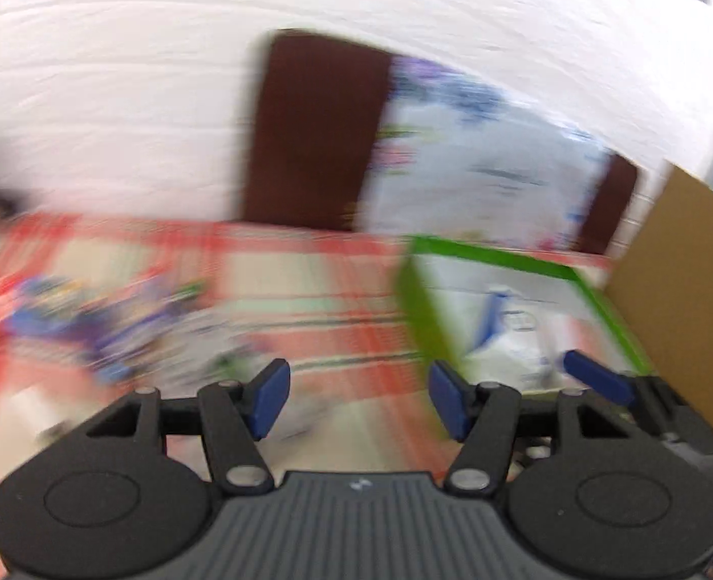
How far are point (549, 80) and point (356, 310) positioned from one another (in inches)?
18.85

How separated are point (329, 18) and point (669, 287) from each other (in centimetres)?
50.1

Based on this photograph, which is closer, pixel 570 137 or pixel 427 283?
pixel 427 283

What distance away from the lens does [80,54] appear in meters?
0.272

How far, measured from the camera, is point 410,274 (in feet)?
1.244

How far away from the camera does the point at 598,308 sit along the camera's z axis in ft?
1.405

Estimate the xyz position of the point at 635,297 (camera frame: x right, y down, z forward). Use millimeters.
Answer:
(351, 11, 381)

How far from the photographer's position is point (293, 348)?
0.320 m

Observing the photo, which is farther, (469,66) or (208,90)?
(469,66)

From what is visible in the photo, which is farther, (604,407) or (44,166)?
(44,166)

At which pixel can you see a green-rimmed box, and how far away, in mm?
(495, 251), 431 mm

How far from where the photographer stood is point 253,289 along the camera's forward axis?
0.368 m

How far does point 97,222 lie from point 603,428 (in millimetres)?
494

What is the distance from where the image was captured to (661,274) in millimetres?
342

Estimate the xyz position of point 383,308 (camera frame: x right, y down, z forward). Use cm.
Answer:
(2.8, 2.0, 39.8)

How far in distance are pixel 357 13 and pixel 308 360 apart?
1.258 ft

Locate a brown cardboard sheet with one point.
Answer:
[692,317]

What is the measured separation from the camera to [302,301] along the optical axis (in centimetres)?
37.2

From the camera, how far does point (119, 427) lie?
0.076m
